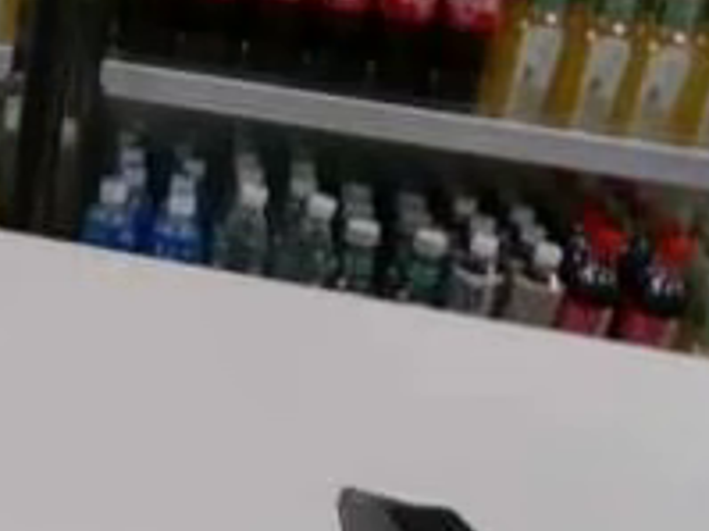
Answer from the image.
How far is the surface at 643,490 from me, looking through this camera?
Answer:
Relative to the camera, the surface at 643,490 sits at a depth of 55.3 centimeters.
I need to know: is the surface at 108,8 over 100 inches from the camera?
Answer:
No.
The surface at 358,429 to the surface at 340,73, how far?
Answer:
As the crow flies, the surface at 358,429 to the surface at 340,73 is 90.4 centimeters.
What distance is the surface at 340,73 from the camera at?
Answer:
The estimated depth of the surface at 340,73 from the camera is 139.3 centimeters.
